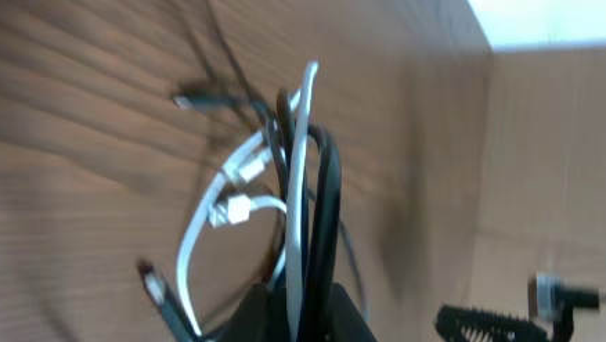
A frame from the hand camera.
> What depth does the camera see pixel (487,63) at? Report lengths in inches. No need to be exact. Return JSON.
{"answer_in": 38}
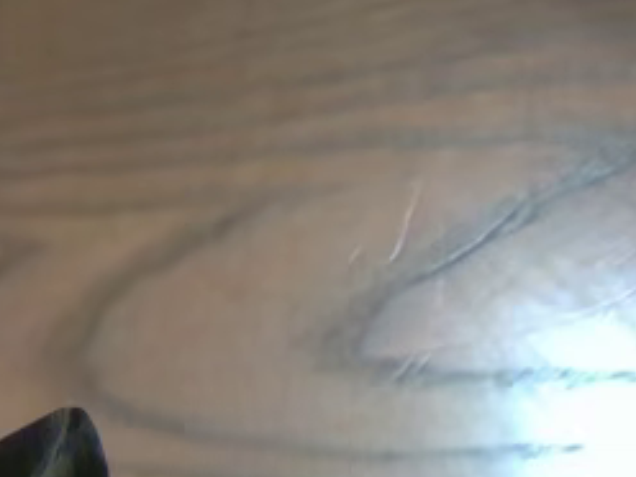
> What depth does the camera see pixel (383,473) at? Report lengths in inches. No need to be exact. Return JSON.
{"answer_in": 10}
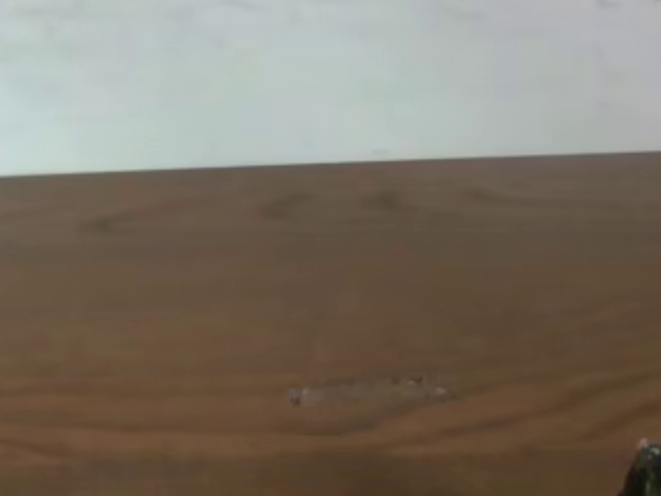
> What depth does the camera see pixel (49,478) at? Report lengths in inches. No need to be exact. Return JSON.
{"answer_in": 12}
